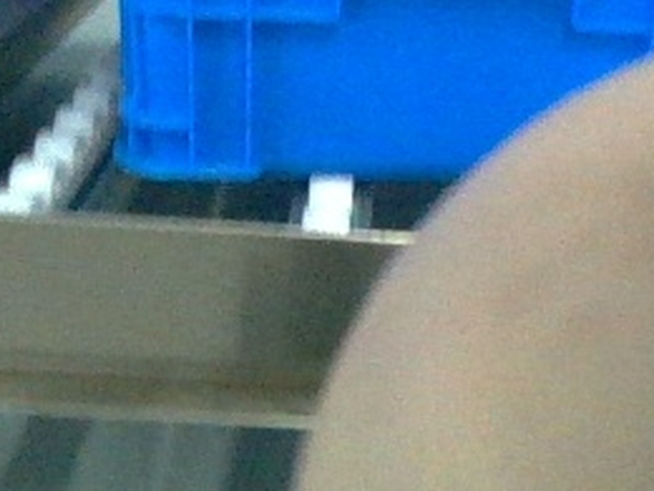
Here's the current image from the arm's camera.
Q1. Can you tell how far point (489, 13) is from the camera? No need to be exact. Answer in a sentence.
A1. Seen from the camera, point (489, 13) lies at a depth of 47 cm.

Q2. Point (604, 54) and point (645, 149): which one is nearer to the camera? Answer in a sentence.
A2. Between point (604, 54) and point (645, 149), the one that comes first in depth is point (645, 149).

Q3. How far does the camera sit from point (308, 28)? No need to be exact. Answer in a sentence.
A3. From the viewpoint of this photo, point (308, 28) is 46 cm away.

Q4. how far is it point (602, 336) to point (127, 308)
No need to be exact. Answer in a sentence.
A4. From point (602, 336) to point (127, 308) it is 37 cm.

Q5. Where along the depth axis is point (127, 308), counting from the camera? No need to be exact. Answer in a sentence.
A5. The z-distance from the camera to point (127, 308) is 43 cm.

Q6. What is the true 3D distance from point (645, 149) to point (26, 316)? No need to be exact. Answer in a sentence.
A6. The real-world distance between point (645, 149) and point (26, 316) is approximately 38 cm.

